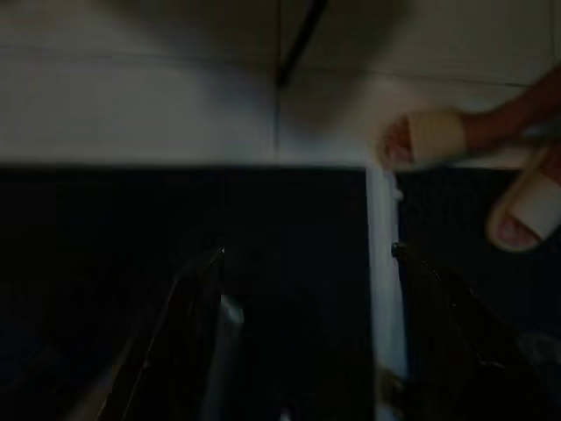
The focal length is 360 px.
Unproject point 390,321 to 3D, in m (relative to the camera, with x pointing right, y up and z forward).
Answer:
(0.194, -0.203, 0.625)

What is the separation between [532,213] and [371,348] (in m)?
0.36

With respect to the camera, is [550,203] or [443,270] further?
[550,203]

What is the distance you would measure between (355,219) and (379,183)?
81 mm

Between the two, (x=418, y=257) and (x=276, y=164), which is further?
(x=276, y=164)

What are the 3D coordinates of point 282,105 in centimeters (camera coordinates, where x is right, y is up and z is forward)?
(0.4, 19.7, 69.1)

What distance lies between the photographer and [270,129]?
0.69 m

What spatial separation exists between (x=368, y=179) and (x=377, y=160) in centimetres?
5.7

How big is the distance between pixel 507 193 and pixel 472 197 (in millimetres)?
59

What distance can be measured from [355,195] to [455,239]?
202 mm

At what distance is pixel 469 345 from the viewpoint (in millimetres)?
70

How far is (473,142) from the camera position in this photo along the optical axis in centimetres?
63.4

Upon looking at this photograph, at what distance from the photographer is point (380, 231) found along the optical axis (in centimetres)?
64.6

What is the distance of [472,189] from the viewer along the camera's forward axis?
2.186ft

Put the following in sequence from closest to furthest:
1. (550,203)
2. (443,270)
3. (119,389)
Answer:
(119,389), (443,270), (550,203)

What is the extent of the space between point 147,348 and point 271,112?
0.65 meters

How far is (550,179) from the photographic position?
60.5cm

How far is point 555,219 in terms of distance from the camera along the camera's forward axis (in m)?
0.61

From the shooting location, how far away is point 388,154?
2.160ft

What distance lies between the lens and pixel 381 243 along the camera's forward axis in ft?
2.11

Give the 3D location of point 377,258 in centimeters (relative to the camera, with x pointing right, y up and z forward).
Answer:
(17.4, -9.3, 64.1)

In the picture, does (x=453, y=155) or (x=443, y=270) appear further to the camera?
(x=453, y=155)

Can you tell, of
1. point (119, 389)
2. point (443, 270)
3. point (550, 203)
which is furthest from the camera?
point (550, 203)
